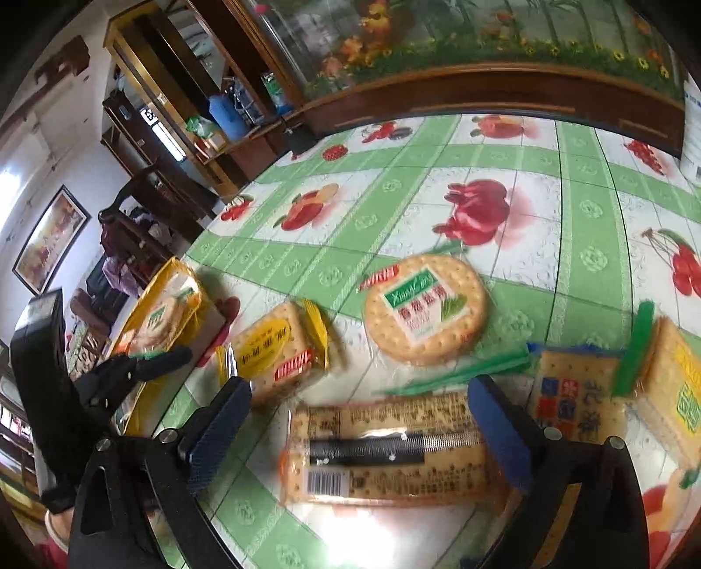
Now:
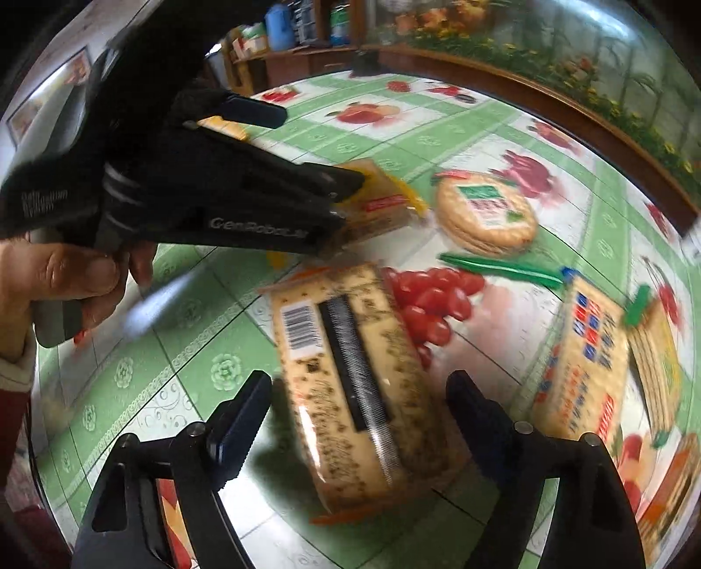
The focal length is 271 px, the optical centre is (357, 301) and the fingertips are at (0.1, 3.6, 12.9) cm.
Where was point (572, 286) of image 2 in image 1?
[539, 368]
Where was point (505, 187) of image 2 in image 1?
[442, 260]
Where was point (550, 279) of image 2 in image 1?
[515, 365]
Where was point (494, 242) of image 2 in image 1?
[430, 355]
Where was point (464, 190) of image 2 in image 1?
[392, 296]
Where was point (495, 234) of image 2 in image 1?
[429, 345]
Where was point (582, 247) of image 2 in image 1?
[559, 279]
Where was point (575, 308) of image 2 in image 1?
[539, 405]
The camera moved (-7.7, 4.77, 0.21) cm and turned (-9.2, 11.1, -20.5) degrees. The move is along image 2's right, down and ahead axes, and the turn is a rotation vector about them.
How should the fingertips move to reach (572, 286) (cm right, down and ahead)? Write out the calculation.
Same point in image 1: (539, 368)
Lens distortion: too large to triangulate
Depth by eye ~ 12.2 cm
Right of the camera ~ 12.7 cm
Down from the camera ~ -0.9 cm
Offset = (right, down, depth) - fingertips = (12.7, -0.9, 12.2) - (0.1, 3.6, 12.9) = (12.6, -4.5, -0.7) cm
Would the fingertips close on that exact spot? no
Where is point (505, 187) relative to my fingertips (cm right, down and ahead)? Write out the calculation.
Same point in image 1: (442, 260)
Lens distortion: too large to triangulate
Depth by eye ~ 16.4 cm
Right of the camera ~ 10.9 cm
Down from the camera ~ -8.3 cm
Offset = (right, down, depth) - fingertips = (10.9, -8.3, 16.4) - (0.1, 3.6, 12.9) = (10.8, -11.9, 3.5) cm
Would the fingertips close on that exact spot? no
